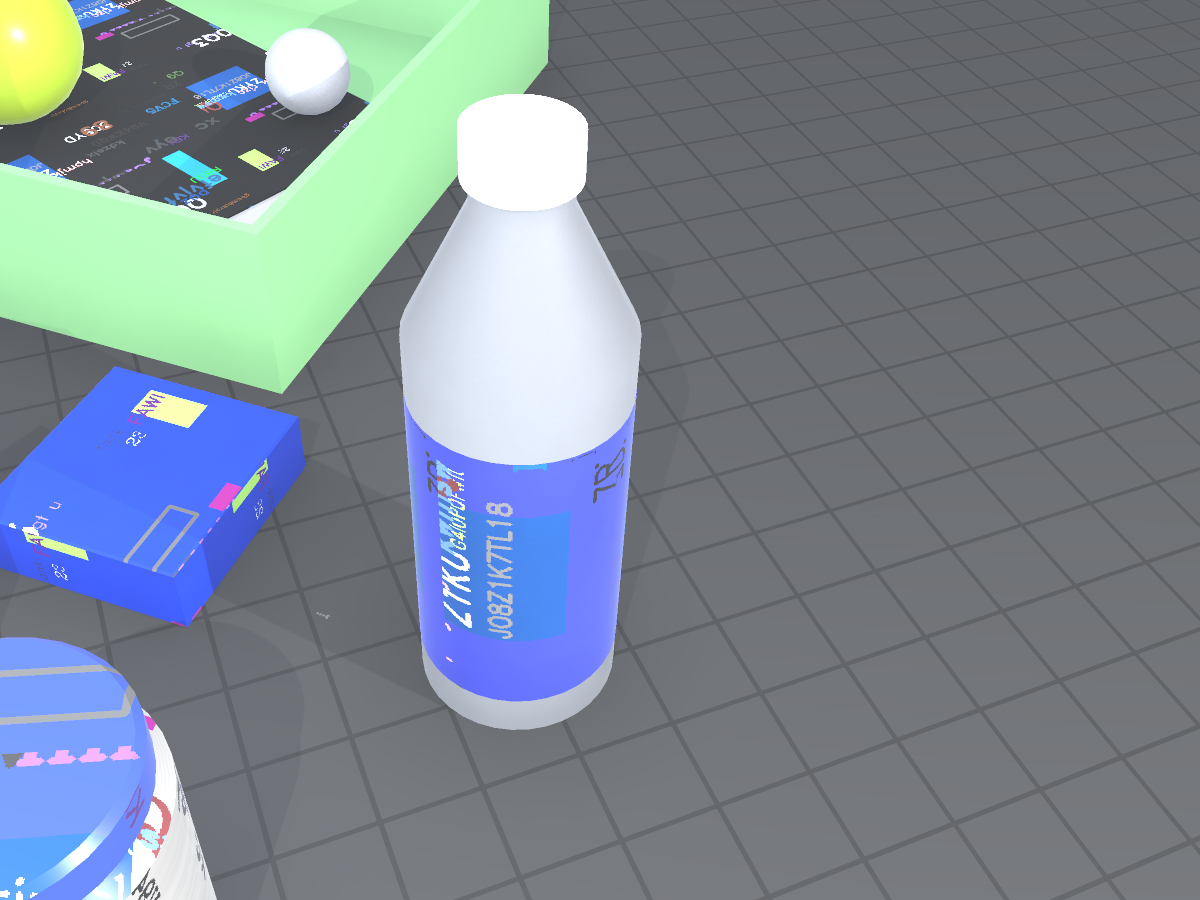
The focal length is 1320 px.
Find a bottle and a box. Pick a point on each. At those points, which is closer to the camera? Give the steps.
Bottle: pixel (519, 426), depth ~ 32.3 cm
Box: pixel (147, 494), depth ~ 44.0 cm
Depths: 32.3 < 44.0
Answer: bottle
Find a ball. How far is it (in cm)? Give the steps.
Location: (307, 71)
Edges: (308, 28), (308, 114)
Size in the image = 114 - 28 = 86 px
Physical size ~ 3.9 cm
Distance = focal length * physical size / size in the image = 1320 * 3.9 / 86 = 59.9 cm
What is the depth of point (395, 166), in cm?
56.8
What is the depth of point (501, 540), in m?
0.351
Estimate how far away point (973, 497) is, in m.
0.495
